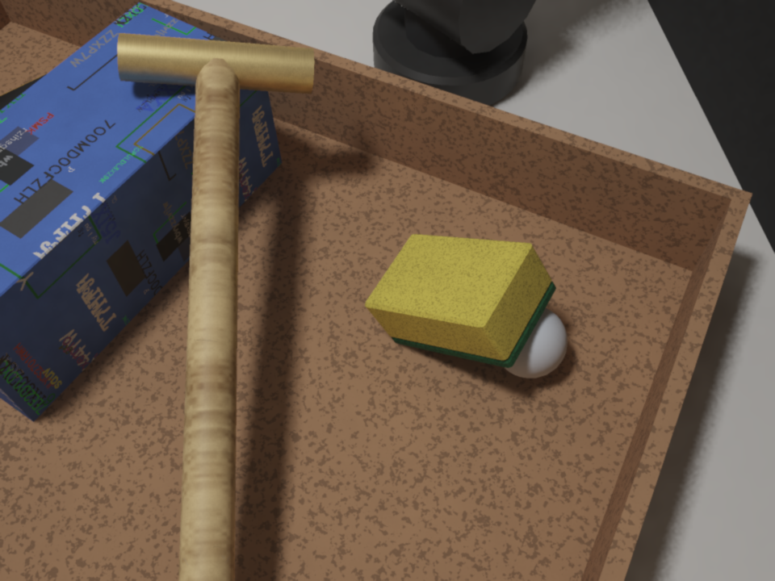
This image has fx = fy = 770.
Operator: distance camera the sponge at (x=463, y=297)
(in centimetres) Roughly is fine. Just the number.
Robot: 41
Operator: Which is the more faraway one, the spot at (x=495, y=331) or the spot at (x=262, y=319)?
Robot: spot at (x=262, y=319)
Operator: camera to the hammer at (x=212, y=268) distance pls
(in centimetres) Roughly is fine. Just the number.
Robot: 39
Operator: Find the real distance, not the image one, between the hammer at (x=212, y=268) and the sponge at (x=463, y=297). (in centimetres) Roughly is fine. Just the number.
Robot: 13
Operator: Depth-wise, which is further back, the spot at (x=217, y=259) or the spot at (x=608, y=188)?
Robot: spot at (x=608, y=188)
Operator: Give the depth of the spot at (x=185, y=440) relative to the camera. (in centimetres) Roughly is fine. Just the number.
Robot: 37
Operator: Depth to the spot at (x=261, y=202), please. (in centimetres) Roughly is fine. Just the number.
Robot: 54
Operator: Tell me the distance from the camera to the spot at (x=26, y=324). (in centimetres) Roughly is fine. Just the number.
Robot: 41
